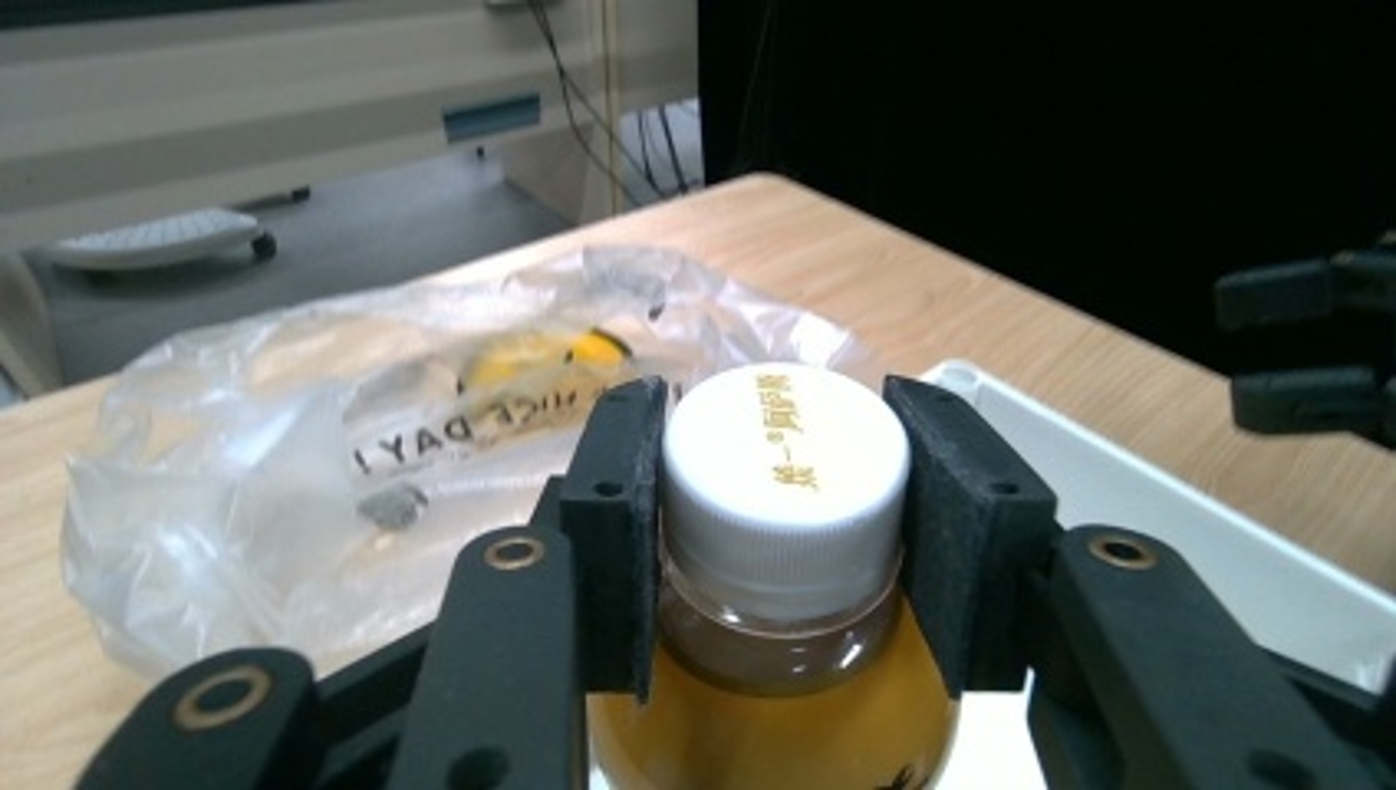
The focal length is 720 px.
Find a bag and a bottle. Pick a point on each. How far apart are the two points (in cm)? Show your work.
Bag: pixel (340, 432), depth ≈ 31.5 cm
Bottle: pixel (801, 702), depth ≈ 8.1 cm
Offset across the image ≈ 17.0 cm
Depth offset = 31.5 - 8.1 = 23.4 cm
Distance = sqrt(offset across the image^2 + depth offset^2) = sqrt(17.0^2 + 23.4^2) = 28.9 cm
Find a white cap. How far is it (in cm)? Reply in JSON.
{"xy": [781, 567], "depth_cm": 7.6}
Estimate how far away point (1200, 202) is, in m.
1.068
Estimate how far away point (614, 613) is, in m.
0.074
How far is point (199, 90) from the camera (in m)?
1.146
